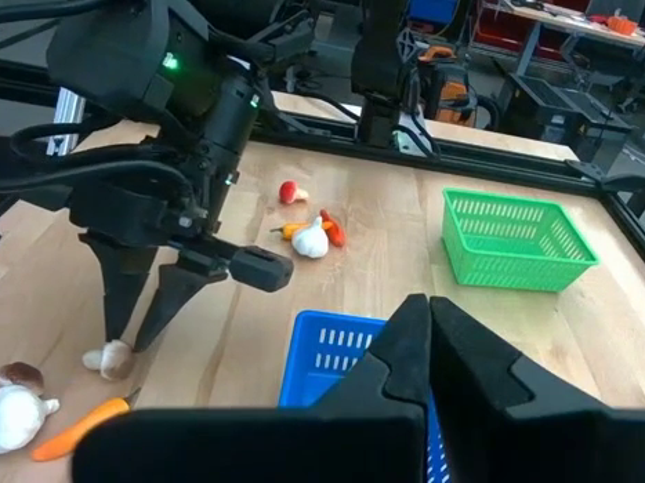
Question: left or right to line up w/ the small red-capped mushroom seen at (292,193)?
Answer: left

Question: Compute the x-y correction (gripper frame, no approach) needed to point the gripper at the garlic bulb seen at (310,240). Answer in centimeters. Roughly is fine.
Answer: 9 left and 10 down

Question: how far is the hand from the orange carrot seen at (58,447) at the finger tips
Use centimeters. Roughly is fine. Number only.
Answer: 29

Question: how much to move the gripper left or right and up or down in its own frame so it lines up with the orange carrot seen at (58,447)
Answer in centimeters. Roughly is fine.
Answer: 21 left and 16 down

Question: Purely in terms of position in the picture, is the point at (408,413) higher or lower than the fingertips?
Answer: lower

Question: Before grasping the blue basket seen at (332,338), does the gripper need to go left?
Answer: yes

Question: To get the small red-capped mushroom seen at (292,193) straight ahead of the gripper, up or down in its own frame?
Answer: down

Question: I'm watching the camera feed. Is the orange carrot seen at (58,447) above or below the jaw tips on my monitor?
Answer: below

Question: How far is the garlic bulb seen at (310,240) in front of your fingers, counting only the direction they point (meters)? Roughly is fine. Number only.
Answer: 0.32

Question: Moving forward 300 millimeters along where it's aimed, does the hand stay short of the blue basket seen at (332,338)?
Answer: no

